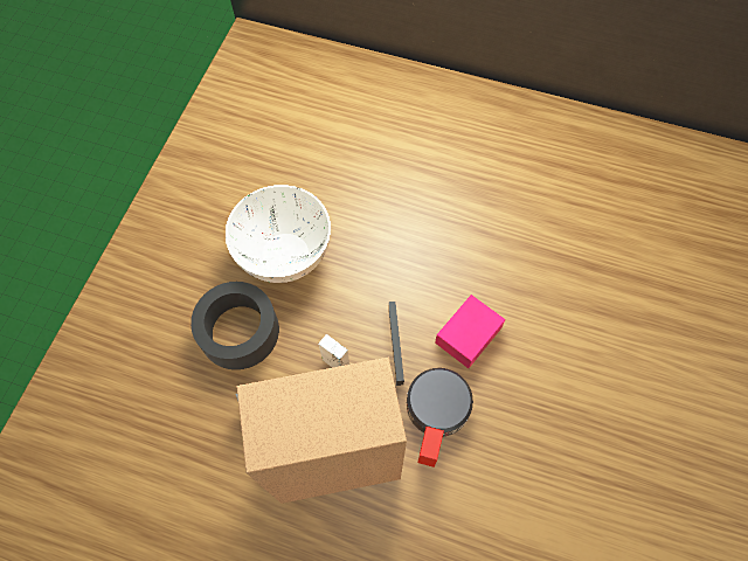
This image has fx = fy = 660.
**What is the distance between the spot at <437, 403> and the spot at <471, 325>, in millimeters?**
118

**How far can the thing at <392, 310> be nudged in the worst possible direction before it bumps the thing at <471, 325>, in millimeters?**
49

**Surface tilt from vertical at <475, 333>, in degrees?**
90

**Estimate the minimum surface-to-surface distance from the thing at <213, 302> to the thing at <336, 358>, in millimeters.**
70

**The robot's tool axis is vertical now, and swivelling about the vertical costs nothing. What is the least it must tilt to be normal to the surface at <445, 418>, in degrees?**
0

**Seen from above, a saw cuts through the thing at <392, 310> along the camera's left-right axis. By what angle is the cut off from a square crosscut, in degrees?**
4

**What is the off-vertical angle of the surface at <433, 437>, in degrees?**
90

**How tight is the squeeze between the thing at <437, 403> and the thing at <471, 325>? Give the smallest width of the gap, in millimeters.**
24

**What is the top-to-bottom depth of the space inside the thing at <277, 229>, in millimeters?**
73

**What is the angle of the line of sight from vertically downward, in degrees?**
25

